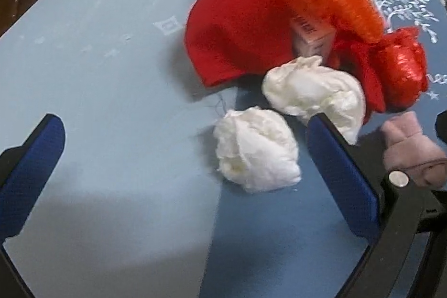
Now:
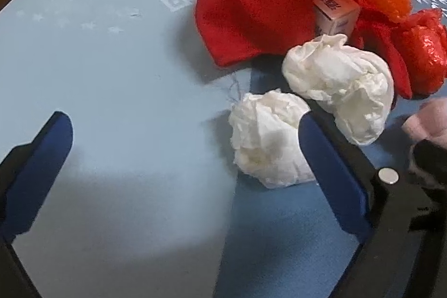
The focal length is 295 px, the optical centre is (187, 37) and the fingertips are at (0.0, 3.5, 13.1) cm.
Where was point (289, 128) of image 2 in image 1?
[264, 140]
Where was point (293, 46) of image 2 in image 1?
[272, 67]
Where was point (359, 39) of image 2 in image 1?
[335, 59]
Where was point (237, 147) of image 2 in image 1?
[221, 156]
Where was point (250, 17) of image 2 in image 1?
[233, 42]
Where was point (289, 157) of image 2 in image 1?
[264, 165]
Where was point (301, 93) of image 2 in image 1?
[279, 109]
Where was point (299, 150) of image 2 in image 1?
[274, 159]
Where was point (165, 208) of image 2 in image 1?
[152, 215]
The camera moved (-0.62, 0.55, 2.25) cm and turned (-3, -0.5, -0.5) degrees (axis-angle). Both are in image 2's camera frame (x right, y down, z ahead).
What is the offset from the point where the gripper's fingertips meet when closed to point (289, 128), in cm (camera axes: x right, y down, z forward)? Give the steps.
In image 1: (264, 140)
Lens distortion: too large to triangulate
Depth by eye ~ 13.4 cm
Right of the camera ~ 5.0 cm
Down from the camera ~ 4.5 cm
From the fingertips = (right, down, depth) - fingertips = (5.0, 4.5, 13.4) - (0.0, 3.5, 13.1) = (5.0, 1.0, 0.3) cm
Would the fingertips close on that exact spot? no
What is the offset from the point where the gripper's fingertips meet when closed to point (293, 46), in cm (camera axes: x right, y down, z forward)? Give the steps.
In image 1: (272, 67)
Lens distortion: too large to triangulate
Depth by eye ~ 18.0 cm
Right of the camera ~ 6.8 cm
Down from the camera ~ 0.6 cm
From the fingertips = (right, down, depth) - fingertips = (6.8, 0.6, 18.0) - (0.0, 3.5, 13.1) = (6.8, -2.9, 4.9) cm
Would the fingertips close on that exact spot? no
